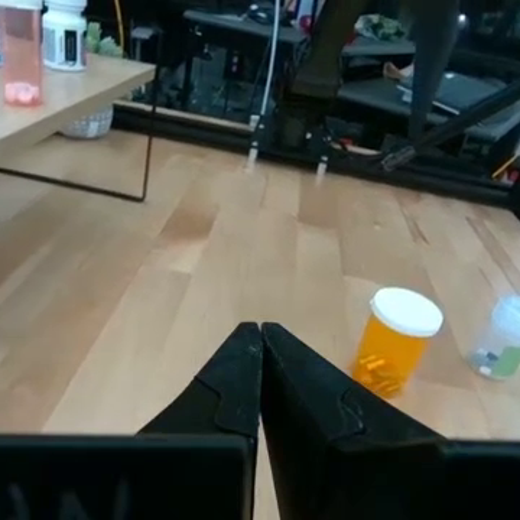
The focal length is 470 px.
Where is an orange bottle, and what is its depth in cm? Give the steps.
Position in the image: (405, 322)
Endpoints: (368, 325), (420, 357)
Span in the image = √((420 − 368)² + (357 − 325)²) = 61 px
Actual span ≈ 4.1 cm
Distance = focal length × actual span ÷ span in the image = 470 × 4.1 ÷ 61 = 31.6 cm
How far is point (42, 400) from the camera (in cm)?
30.7
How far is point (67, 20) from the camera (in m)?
0.380
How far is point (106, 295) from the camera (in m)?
0.403
